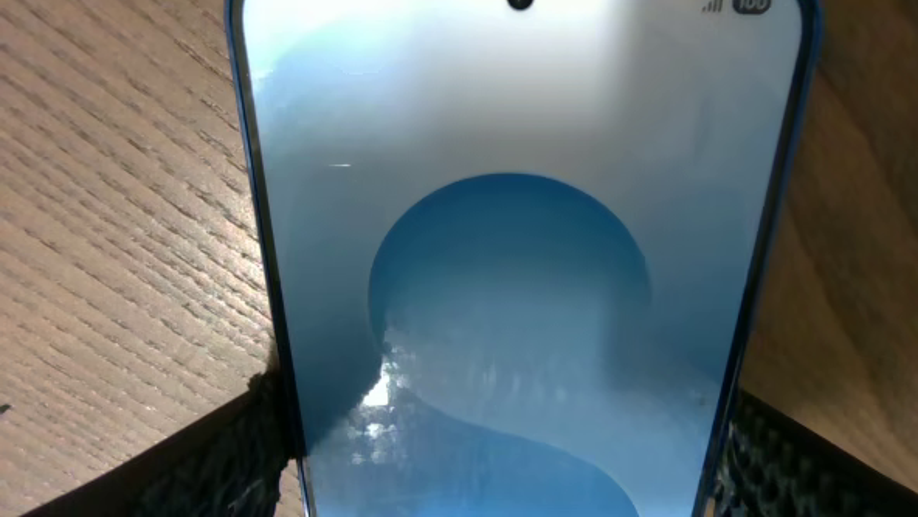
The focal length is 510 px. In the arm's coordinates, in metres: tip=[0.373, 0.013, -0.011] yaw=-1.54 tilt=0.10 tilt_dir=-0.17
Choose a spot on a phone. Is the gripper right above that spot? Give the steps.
Phone: at (521, 118)
Spot straight below the gripper: (495, 416)
Error right in the picture ≈ 0.004 m
Error up in the picture ≈ 0.056 m
Picture right, in the arm's axes = (cos(yaw), sin(yaw)) = (cos(-1.54), sin(-1.54)) = (0.031, -1.000)
Picture up, in the arm's axes = (-sin(yaw), cos(yaw)) = (1.000, 0.031)
Move = error right × picture right + error up × picture up = 0.004 × (0.031, -1.000) + 0.056 × (1.000, 0.031) = (0.056, -0.002) m
New position = tip + move = (0.373, 0.013) + (0.056, -0.002) = (0.429, 0.011) m
Length of the move = √(0.056² + (-0.002)²) = 0.056 m
Lined up (within 0.02 m)? 0.056 ≥ 0.02, so no
